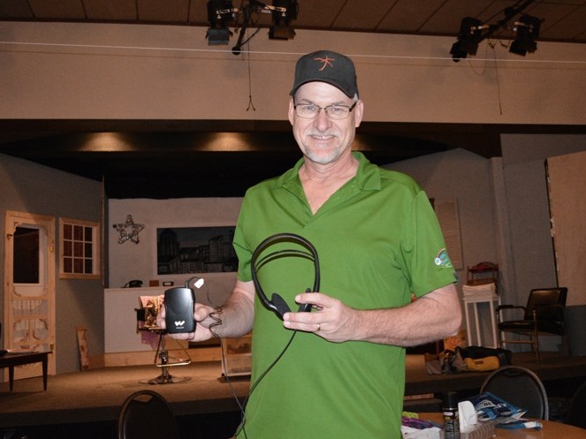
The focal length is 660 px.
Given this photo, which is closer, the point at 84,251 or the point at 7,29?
the point at 7,29

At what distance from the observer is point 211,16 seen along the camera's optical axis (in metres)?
7.61

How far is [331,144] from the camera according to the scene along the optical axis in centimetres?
134

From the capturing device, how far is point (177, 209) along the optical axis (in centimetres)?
1231

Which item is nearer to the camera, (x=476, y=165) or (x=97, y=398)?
(x=97, y=398)

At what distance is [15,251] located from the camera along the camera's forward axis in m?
9.55

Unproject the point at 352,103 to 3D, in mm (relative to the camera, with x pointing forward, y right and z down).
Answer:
(1338, 121, -236)

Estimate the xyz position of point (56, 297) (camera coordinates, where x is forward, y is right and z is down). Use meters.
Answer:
(9.77, -3.49, 1.15)

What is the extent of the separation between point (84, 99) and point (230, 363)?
3.95 meters

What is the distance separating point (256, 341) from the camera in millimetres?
1286

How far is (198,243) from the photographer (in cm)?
1224

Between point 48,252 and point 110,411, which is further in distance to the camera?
point 48,252

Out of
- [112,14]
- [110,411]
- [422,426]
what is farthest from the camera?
[112,14]

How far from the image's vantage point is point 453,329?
3.99ft

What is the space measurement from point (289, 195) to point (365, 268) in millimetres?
259

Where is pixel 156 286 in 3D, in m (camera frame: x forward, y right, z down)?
(11.48, -2.37, 1.17)

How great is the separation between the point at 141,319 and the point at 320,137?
8078 mm

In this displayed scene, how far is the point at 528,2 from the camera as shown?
7.91 metres

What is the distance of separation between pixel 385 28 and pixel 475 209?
2991 mm

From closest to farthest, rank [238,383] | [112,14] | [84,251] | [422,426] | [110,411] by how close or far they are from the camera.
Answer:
[422,426] < [110,411] < [238,383] < [112,14] < [84,251]

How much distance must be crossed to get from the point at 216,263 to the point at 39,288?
3.43m

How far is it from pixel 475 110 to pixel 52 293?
269 inches

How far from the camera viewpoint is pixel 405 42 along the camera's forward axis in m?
9.63
